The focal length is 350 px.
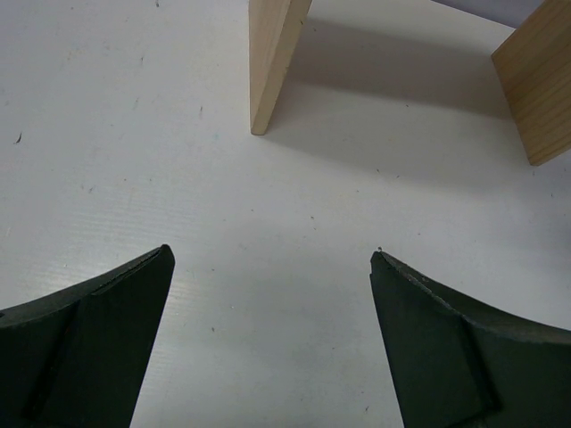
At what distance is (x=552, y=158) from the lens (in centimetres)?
45.1

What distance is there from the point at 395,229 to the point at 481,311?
0.30m

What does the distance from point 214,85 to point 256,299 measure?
23.6cm

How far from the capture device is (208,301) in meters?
0.30

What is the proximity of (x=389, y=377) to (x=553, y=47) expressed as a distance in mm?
453

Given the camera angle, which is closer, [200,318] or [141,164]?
[200,318]

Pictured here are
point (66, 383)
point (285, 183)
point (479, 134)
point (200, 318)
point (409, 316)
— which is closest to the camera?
point (66, 383)

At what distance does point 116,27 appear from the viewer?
37.9cm

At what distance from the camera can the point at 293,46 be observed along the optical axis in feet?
0.88

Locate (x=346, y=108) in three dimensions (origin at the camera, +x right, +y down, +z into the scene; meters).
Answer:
(0.075, -0.130, 0.419)

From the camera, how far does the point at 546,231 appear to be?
42.9 centimetres

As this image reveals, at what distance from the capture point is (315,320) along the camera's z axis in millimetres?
316

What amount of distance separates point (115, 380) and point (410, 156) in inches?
15.46

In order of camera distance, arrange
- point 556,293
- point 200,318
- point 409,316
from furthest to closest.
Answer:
1. point 556,293
2. point 200,318
3. point 409,316

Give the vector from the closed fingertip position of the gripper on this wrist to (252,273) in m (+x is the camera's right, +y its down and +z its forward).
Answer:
(-0.022, 0.034, 0.168)

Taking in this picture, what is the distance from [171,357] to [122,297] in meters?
0.20

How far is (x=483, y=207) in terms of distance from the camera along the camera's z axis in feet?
1.36

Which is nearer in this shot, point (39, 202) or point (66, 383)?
point (66, 383)

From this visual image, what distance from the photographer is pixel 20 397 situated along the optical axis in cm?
6.7

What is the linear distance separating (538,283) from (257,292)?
1.068ft

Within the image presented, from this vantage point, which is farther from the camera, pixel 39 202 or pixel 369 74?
pixel 369 74

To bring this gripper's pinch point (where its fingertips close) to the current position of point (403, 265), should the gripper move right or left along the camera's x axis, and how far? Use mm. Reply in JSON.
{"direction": "right", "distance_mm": 49}

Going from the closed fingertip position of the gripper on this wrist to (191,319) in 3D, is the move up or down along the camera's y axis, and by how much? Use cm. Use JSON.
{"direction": "down", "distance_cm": 6.8}

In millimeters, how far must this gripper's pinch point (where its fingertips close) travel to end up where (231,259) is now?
174

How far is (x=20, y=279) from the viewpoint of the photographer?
0.27 meters

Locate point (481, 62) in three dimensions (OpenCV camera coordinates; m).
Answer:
(0.298, -0.232, 0.522)

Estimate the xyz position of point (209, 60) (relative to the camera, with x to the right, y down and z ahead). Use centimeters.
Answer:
(-8.5, -17.7, 39.4)
